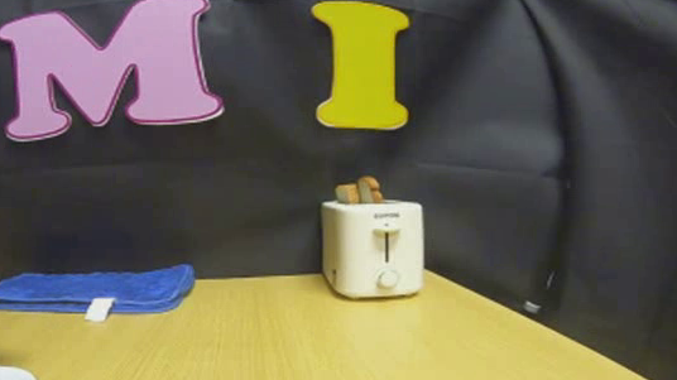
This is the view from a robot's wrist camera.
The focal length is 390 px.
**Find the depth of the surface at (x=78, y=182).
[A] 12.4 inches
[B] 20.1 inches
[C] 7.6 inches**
[B] 20.1 inches

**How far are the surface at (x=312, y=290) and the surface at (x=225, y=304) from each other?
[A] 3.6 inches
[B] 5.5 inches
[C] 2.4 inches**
[B] 5.5 inches

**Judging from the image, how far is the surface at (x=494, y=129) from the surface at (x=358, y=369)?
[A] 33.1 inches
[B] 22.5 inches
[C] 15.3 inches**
[B] 22.5 inches

